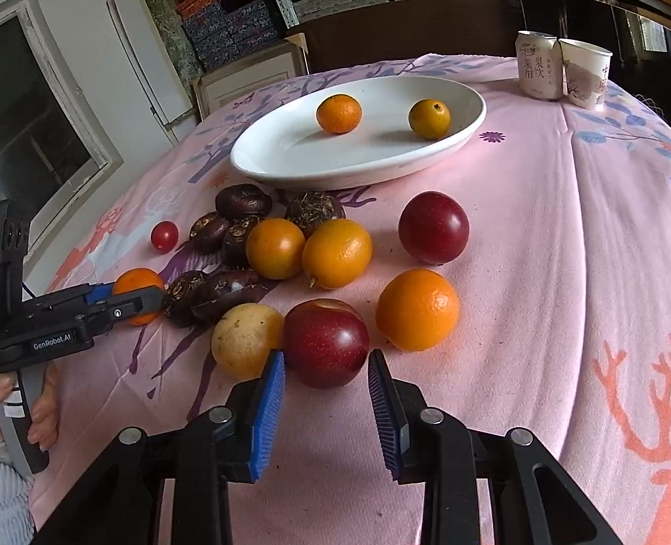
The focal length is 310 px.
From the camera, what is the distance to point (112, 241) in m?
0.329

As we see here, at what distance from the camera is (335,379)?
118 millimetres

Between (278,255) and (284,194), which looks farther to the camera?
(284,194)

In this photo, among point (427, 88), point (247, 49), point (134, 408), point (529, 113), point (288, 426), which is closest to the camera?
point (288, 426)

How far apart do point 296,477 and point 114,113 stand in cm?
152.6

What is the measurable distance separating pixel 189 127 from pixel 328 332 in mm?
1663

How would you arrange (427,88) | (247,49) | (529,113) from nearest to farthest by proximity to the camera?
(529,113)
(427,88)
(247,49)

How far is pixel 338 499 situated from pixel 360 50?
4.277 feet

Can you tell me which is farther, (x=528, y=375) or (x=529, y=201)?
(x=529, y=201)

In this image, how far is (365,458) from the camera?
0.357 ft

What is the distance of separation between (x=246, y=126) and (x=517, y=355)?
50.3 centimetres

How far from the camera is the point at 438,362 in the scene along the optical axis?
129 mm

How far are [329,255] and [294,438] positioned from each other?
0.302 feet

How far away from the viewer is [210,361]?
167 millimetres

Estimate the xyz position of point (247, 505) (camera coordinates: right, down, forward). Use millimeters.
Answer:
(-38, 103, 102)

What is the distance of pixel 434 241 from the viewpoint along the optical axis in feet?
0.489

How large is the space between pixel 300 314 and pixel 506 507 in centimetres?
10.0

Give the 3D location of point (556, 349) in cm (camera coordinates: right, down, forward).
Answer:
(10.2, 3.4, 11.1)

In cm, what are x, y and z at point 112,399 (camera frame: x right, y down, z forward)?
(-16.0, 9.1, 16.4)

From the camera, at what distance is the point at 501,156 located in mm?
217

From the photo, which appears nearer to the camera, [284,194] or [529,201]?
[529,201]

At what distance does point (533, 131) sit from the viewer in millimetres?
231

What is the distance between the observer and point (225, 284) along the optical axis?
0.158 metres
